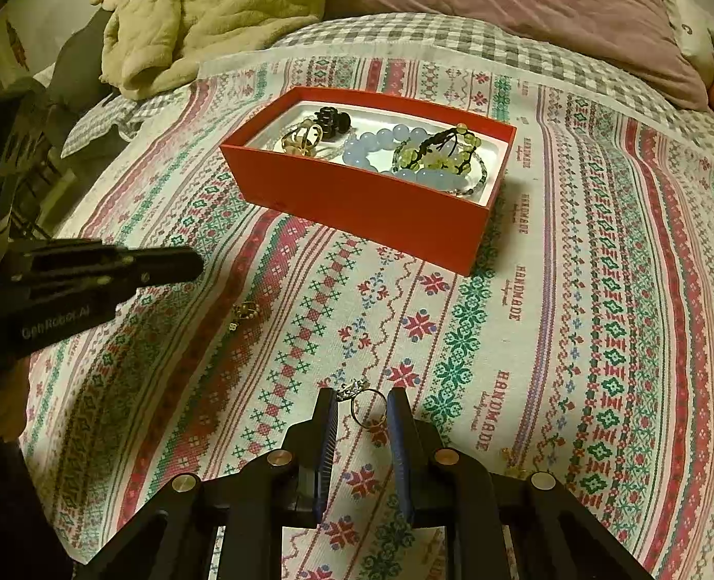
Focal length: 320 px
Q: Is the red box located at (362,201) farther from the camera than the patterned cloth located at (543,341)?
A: Yes
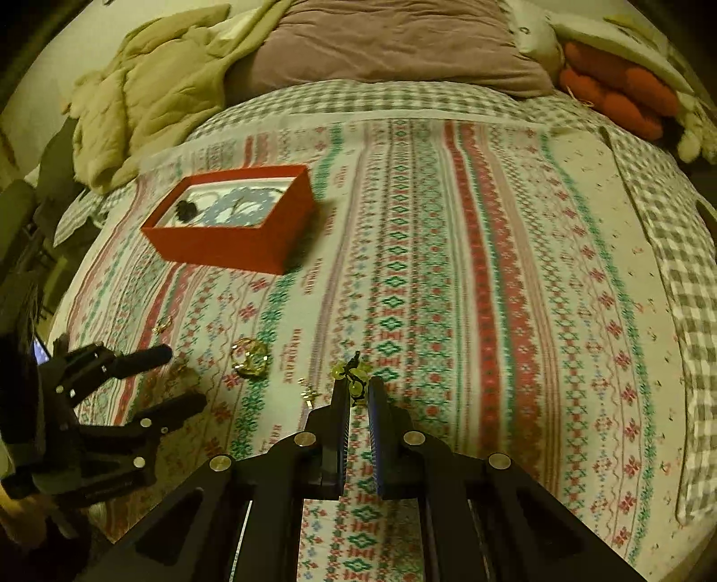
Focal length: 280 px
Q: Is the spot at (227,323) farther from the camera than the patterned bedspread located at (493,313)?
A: Yes
